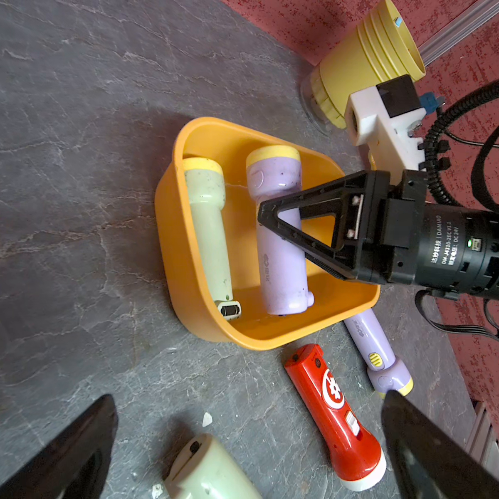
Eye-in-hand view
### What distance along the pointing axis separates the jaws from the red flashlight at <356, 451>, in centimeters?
8.3 cm

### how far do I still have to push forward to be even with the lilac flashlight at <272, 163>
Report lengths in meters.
0.153 m

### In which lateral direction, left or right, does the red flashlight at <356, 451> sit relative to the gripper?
right

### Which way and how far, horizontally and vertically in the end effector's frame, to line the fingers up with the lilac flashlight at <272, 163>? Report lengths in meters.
0.018 m to the right and 0.045 m up

